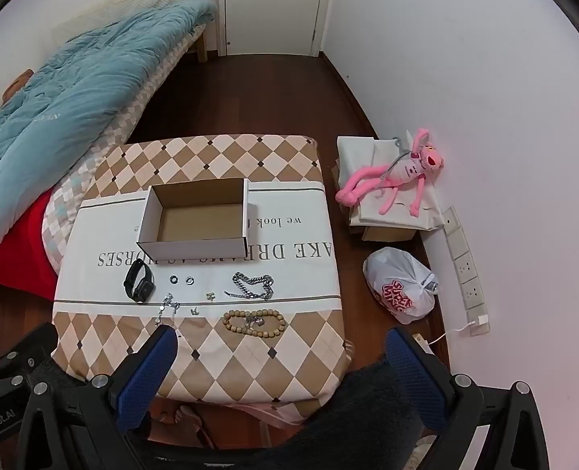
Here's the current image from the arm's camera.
- Between the surface at (327, 250) and the surface at (234, 420), how much farther out is the latter? Reply in plain English.
- By about 6.3 in.
- Between the surface at (230, 189) and the surface at (376, 351), how much farther out is the latter? Reply in plain English.
- By about 13.5 in.
- Between the surface at (287, 278) and the surface at (270, 162), how much farther out is the latter? Reply in plain English.
- By about 5.0 in.
- How far do you reckon the surface at (270, 162) is from the surface at (376, 351)? Reply in plain English.
- ~28.2 in
- What distance is the surface at (272, 411) from the camera at? Reply in plain English.
- Its depth is about 14.9 in.
- how far is the surface at (287, 278) from the surface at (234, 420) in real life
Reply in plain English.
- 22.2 in
- Could you tell me how far apart the surface at (327, 250) and the surface at (230, 189) really are? Reply in plain English.
- It comes to 8.1 in.
